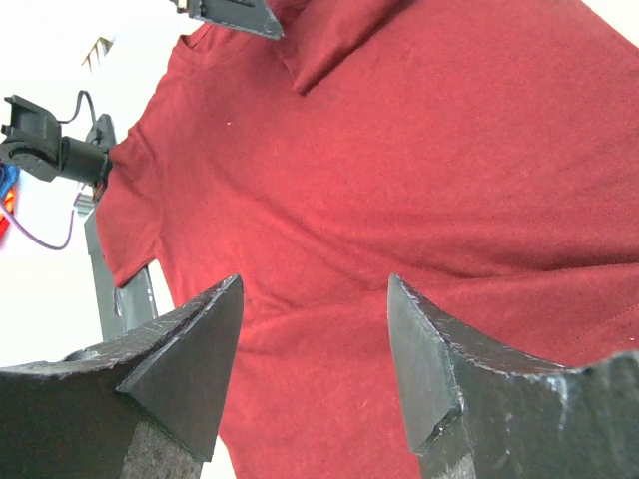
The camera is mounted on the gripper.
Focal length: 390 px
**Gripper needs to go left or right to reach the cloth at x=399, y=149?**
right

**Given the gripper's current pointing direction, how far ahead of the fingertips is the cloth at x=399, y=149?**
177 millimeters

